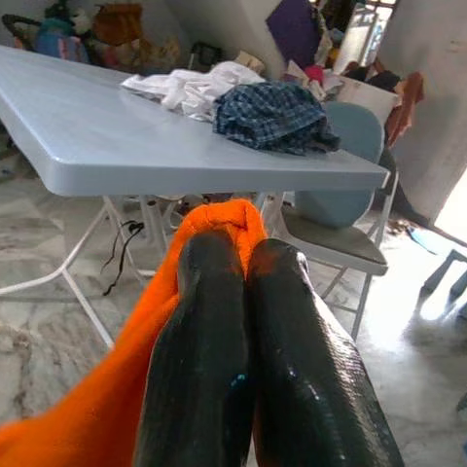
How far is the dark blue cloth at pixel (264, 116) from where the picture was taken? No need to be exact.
around 736 mm

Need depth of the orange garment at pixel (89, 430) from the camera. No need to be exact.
around 75 mm

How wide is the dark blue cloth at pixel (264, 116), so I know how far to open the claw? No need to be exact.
around 129 mm

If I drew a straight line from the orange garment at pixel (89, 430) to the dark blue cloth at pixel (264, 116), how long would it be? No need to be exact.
around 720 mm

